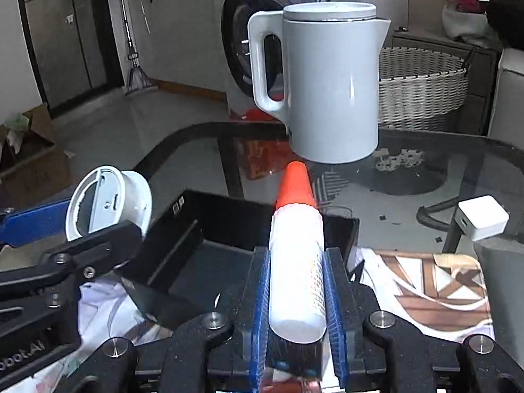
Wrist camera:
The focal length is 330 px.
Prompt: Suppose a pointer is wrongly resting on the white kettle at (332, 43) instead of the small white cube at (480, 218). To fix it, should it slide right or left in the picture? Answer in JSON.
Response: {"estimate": "right"}

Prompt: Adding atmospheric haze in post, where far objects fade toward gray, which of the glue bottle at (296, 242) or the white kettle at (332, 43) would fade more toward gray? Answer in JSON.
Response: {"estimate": "the white kettle"}

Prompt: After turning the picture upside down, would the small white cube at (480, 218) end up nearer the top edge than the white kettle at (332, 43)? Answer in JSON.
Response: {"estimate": "yes"}

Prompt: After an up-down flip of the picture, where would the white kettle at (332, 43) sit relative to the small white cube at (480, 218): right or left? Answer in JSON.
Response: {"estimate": "left"}

